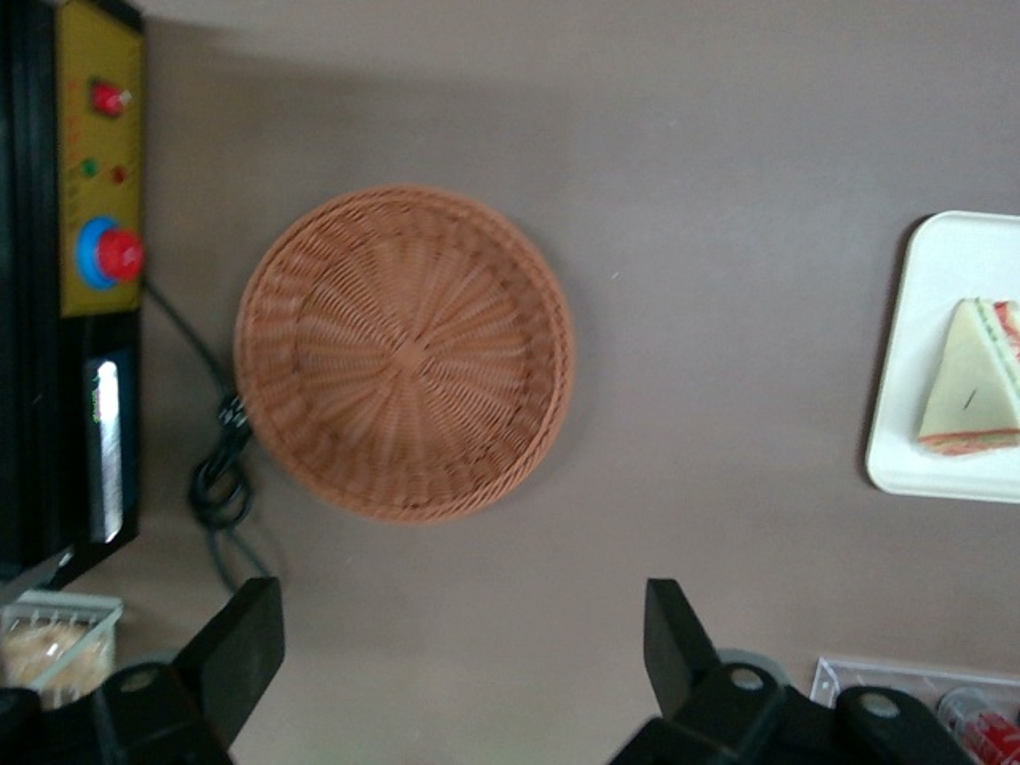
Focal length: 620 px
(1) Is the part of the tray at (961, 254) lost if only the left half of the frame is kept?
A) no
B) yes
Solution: B
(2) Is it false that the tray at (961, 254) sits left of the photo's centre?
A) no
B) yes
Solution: B
